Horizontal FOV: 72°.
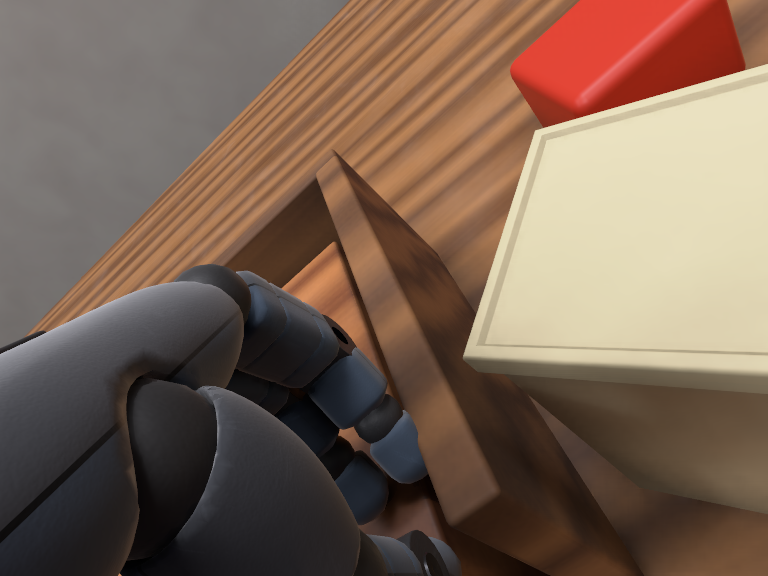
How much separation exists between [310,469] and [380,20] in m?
0.75

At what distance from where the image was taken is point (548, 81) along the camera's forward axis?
287mm

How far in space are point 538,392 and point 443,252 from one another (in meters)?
0.22

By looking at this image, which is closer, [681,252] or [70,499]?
[70,499]

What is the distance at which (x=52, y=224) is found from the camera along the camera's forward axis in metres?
2.03

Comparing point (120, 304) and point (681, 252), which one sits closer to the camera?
point (120, 304)

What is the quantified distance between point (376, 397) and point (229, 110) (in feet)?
6.63

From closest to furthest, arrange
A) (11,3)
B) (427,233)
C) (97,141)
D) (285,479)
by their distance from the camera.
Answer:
(285,479)
(427,233)
(11,3)
(97,141)

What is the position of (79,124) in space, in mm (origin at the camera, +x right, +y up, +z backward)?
(-1064, 571, -1861)

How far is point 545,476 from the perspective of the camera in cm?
16.8

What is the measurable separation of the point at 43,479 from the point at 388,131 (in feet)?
1.64

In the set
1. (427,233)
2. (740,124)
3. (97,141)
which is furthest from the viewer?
(97,141)

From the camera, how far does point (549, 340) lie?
125 mm

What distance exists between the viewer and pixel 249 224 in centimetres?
61.9

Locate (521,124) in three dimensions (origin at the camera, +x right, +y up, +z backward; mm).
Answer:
(99, 118, -385)

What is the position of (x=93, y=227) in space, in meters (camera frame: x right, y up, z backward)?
(-1.134, 0.236, -2.079)

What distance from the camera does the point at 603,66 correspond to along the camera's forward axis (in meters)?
0.26

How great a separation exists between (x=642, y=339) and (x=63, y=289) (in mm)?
2495

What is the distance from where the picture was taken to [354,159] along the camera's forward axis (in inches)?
20.96

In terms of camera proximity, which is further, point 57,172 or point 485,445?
point 57,172

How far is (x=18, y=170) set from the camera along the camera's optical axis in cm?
189.5

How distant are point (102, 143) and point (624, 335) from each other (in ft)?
7.08

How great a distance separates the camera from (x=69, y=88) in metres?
1.79
